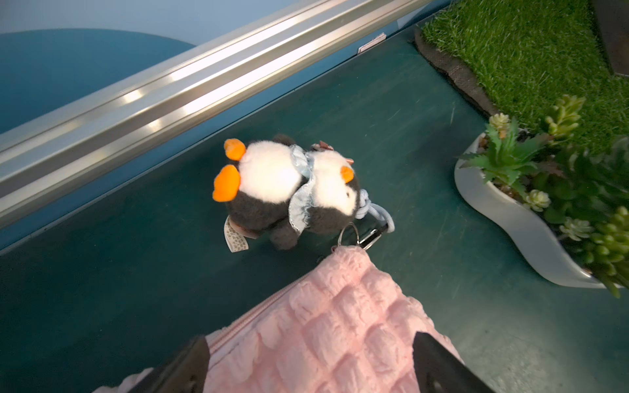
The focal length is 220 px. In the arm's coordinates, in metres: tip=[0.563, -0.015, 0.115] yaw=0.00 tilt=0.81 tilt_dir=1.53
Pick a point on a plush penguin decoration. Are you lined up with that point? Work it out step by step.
Plush penguin decoration: pixel (274, 198)
Going straight down, the gripper lands at: (308, 322)
Error right in the image ≈ -0.026 m
Error up in the image ≈ 0.077 m
Image right, in the arm's axes = (cos(yaw), sin(yaw)) = (cos(0.00), sin(0.00)) = (1.000, 0.000)
Image up, in the arm's axes = (-sin(yaw), cos(yaw)) = (0.000, 1.000)
Move = error right × image right + error up × image up = -0.026 × (1.000, 0.000) + 0.077 × (0.000, 1.000) = (-0.026, 0.077) m
Goal = tip + move = (0.563, -0.015) + (-0.026, 0.077) = (0.537, 0.062) m
Distance to move = √((-0.026)² + 0.077²) = 0.081 m
Lined up (within 0.02 m)? 0.081 ≥ 0.02, so no
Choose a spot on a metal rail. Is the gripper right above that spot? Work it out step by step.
Metal rail: pixel (60, 150)
Going straight down, the gripper lands at: (308, 322)
Error right in the image ≈ -0.171 m
Error up in the image ≈ 0.104 m
Image right, in the arm's axes = (cos(yaw), sin(yaw)) = (cos(0.00), sin(0.00)) = (1.000, 0.000)
Image up, in the arm's axes = (-sin(yaw), cos(yaw)) = (0.000, 1.000)
Move = error right × image right + error up × image up = -0.171 × (1.000, 0.000) + 0.104 × (0.000, 1.000) = (-0.171, 0.104) m
Goal = tip + move = (0.563, -0.015) + (-0.171, 0.104) = (0.392, 0.089) m
Distance to move = √((-0.171)² + 0.104²) = 0.200 m
Lined up (within 0.02 m)? 0.200 ≥ 0.02, so no
